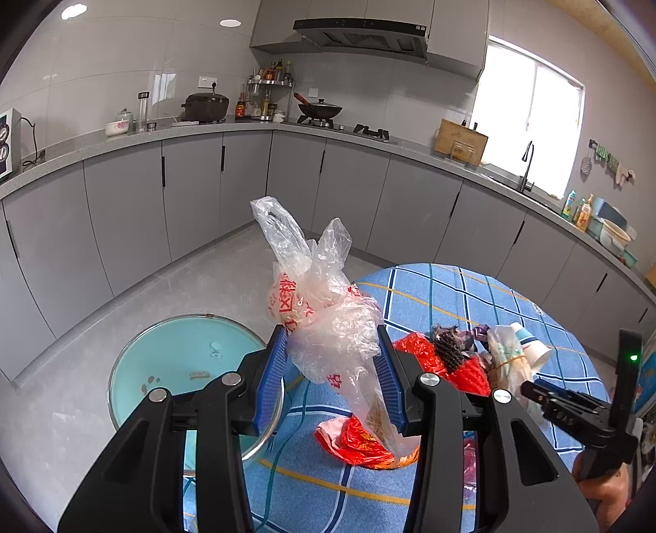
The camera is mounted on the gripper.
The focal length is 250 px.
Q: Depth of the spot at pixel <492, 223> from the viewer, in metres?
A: Roughly 1.201 m.
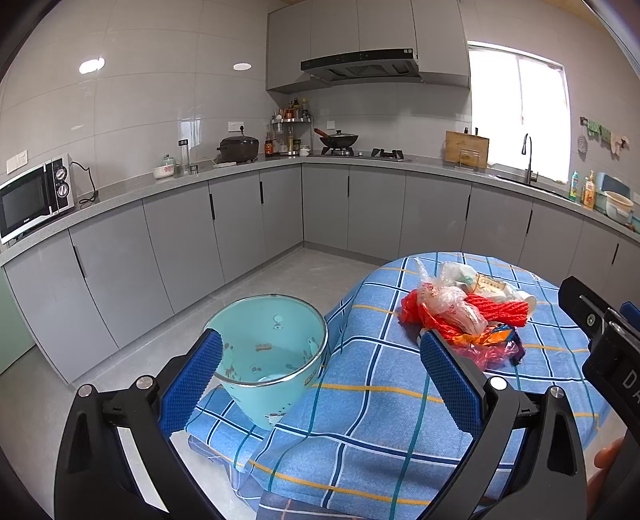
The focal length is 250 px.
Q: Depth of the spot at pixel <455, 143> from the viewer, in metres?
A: Roughly 1.517 m.
